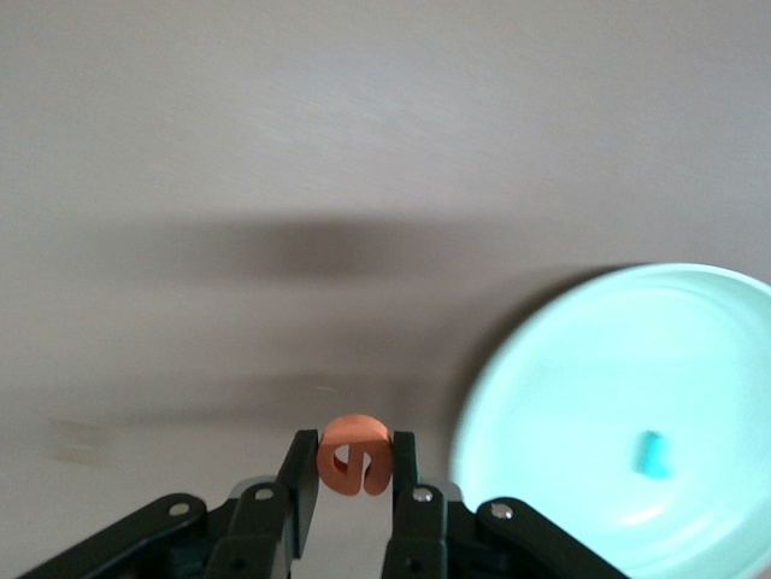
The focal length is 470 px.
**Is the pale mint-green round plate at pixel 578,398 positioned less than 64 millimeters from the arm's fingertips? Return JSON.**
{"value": false}

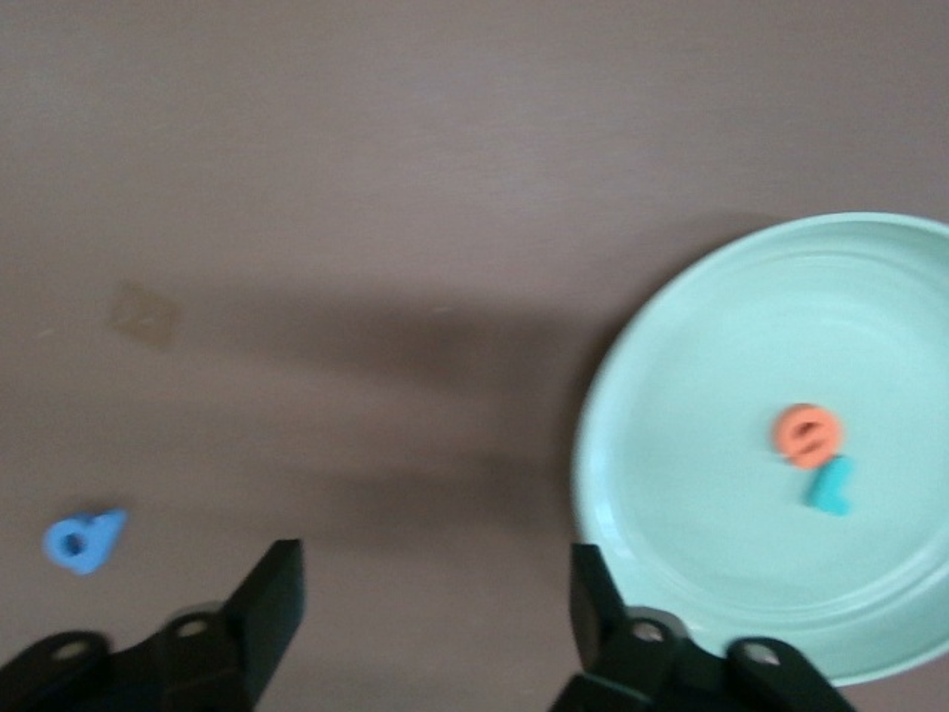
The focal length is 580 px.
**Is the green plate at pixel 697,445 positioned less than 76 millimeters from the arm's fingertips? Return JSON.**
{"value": false}

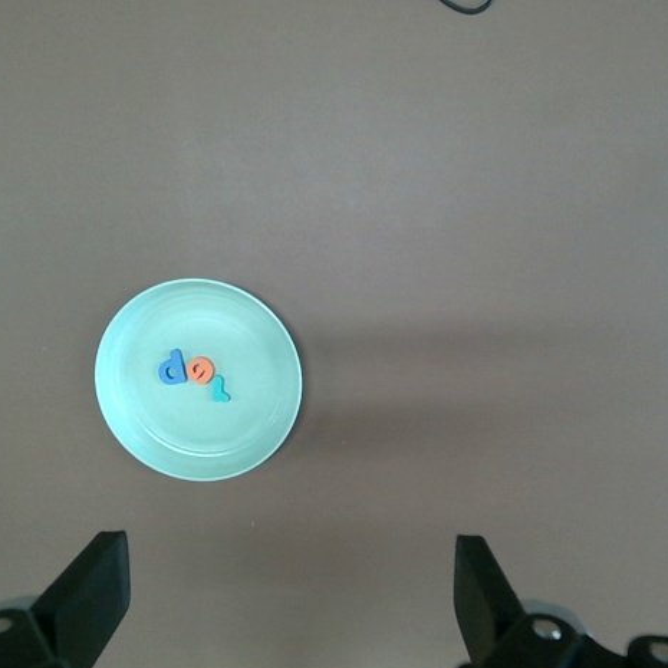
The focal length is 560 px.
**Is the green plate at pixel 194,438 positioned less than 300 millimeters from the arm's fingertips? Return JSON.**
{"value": false}

